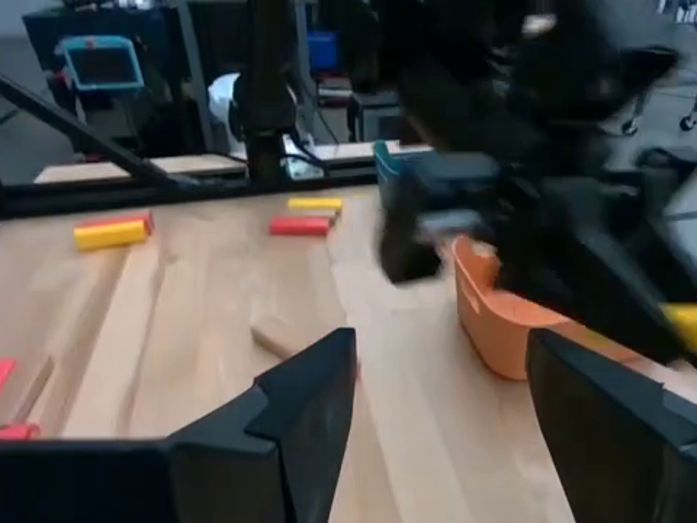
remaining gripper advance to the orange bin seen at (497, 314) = 23.3 centimeters
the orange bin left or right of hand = right
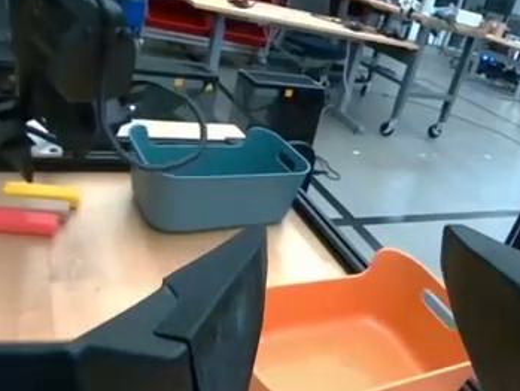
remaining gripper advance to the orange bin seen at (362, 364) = 23.7 centimeters
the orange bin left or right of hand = right
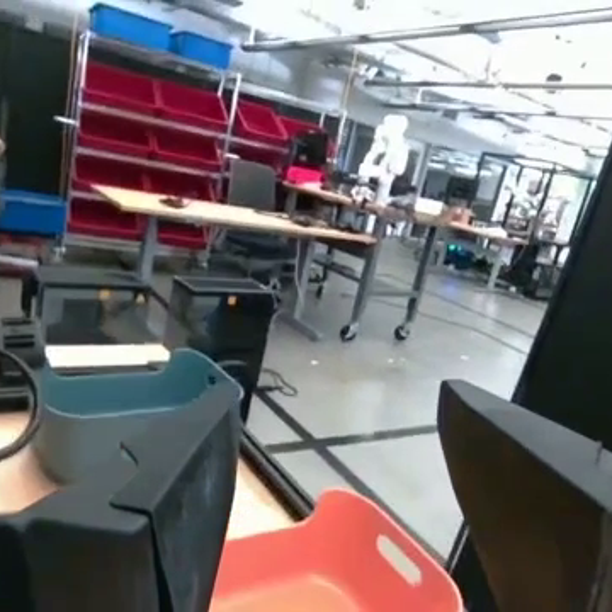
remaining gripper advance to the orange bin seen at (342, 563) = 24.3 centimeters
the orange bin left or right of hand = right
